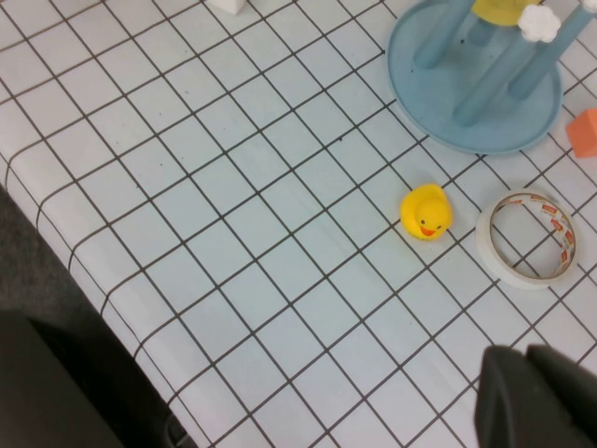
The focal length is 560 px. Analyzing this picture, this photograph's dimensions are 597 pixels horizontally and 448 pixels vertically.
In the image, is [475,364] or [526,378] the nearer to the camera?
[526,378]

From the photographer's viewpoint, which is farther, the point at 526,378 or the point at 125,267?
the point at 125,267

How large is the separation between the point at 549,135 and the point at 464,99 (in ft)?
0.34

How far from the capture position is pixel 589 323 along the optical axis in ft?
1.66

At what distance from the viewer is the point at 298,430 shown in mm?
437

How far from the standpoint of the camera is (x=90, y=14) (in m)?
0.52

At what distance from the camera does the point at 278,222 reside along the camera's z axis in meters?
0.49

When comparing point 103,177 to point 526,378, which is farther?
point 103,177

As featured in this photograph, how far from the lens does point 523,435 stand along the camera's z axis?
0.08 metres

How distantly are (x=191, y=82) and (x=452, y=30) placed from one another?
0.788 feet

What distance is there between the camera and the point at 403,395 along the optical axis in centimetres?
45.8

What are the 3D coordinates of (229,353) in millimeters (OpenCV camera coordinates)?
(-49, 98, 447)

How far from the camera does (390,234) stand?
0.50 metres

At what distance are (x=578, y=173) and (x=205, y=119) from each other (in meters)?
0.36

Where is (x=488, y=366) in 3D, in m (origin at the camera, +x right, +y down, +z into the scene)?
(0.037, 0.026, 0.108)

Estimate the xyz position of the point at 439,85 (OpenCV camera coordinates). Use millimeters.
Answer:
(145, -142, 554)

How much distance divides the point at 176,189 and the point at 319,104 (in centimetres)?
15.8

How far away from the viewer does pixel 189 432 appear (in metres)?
0.42

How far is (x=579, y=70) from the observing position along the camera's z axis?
593 millimetres

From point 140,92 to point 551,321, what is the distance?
0.42 metres

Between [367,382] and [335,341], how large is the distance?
0.135ft
